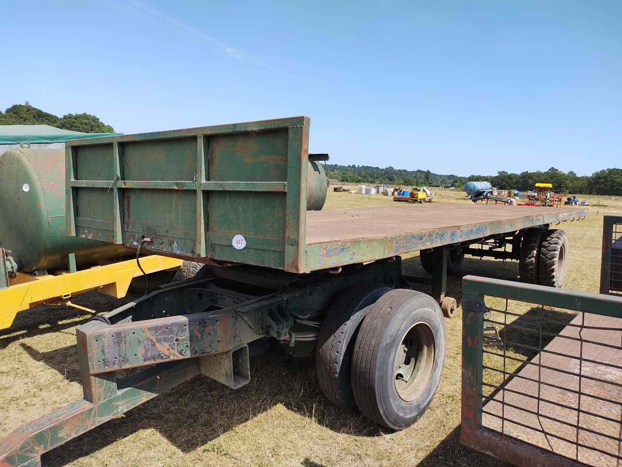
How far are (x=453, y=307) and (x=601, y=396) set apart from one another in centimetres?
235

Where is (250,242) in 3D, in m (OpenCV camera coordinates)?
(-0.36, 0.05, 2.37)

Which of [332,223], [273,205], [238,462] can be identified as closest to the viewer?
[273,205]

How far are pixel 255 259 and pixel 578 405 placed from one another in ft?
5.65

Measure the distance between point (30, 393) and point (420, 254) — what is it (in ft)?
17.2

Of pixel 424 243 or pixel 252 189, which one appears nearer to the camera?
pixel 252 189

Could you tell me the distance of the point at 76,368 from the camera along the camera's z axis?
13.3 feet

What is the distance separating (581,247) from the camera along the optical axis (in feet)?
40.9

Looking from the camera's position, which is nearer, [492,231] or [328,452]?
[328,452]

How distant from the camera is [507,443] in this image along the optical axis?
2.09 metres

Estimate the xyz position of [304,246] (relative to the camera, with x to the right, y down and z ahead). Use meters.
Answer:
(-0.04, 0.07, 2.13)

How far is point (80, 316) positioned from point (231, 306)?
13.3ft

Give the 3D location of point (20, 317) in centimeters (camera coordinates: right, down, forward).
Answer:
(-405, 117, 560)

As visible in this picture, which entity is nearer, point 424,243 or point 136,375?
point 136,375

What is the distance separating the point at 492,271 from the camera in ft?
29.6

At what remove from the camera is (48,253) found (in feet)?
15.2

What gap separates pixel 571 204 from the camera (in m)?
39.0

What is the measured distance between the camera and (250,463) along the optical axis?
272 cm

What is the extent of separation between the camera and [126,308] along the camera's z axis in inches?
115

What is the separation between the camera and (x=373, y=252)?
2.66 metres

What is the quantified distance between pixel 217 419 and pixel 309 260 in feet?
6.01

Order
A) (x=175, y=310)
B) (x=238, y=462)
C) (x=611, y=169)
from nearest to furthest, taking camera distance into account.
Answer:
(x=238, y=462), (x=175, y=310), (x=611, y=169)

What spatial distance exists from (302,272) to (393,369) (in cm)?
133
